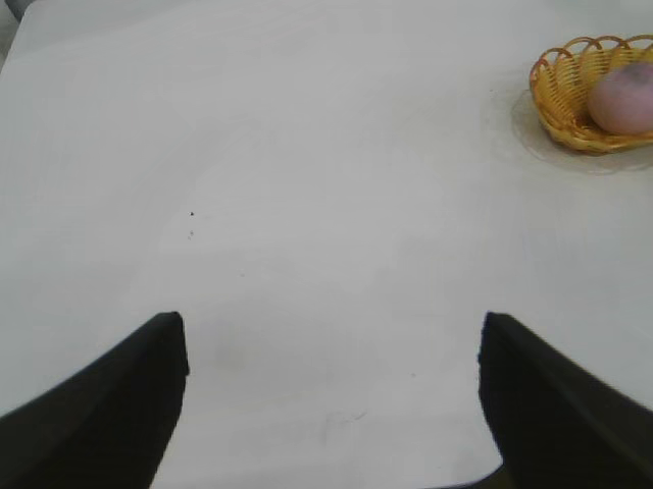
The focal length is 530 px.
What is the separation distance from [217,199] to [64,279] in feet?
0.411

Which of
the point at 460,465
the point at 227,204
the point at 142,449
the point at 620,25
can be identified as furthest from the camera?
the point at 620,25

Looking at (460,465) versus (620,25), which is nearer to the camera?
(460,465)

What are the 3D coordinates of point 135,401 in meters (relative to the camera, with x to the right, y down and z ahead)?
(-0.036, 0.031, 0.096)

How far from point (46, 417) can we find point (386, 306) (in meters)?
0.295

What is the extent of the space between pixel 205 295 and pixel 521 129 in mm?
300

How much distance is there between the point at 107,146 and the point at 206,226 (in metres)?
0.134

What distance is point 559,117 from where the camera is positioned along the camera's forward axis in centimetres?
41.9

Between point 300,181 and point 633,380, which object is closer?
point 633,380

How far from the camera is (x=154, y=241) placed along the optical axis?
1.319 ft

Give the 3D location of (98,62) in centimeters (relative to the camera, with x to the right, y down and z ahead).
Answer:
(-23.8, -17.1, 53.8)

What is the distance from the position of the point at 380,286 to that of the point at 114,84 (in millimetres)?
339

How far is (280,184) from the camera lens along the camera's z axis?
0.432 meters

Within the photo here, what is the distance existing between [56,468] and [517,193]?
397 mm

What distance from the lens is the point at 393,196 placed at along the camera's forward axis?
0.420 meters

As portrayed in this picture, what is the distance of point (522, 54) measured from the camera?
1.721 ft

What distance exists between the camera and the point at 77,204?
1.399 ft

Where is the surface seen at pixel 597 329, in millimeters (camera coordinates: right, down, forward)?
(169, 63, 339)

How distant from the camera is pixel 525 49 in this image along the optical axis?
1.735 feet

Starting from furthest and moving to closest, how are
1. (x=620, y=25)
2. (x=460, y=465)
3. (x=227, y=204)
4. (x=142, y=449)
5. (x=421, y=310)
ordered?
1. (x=620, y=25)
2. (x=227, y=204)
3. (x=421, y=310)
4. (x=460, y=465)
5. (x=142, y=449)

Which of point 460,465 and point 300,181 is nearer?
point 460,465

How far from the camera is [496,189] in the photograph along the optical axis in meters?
0.420

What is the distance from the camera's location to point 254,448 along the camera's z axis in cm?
31.0
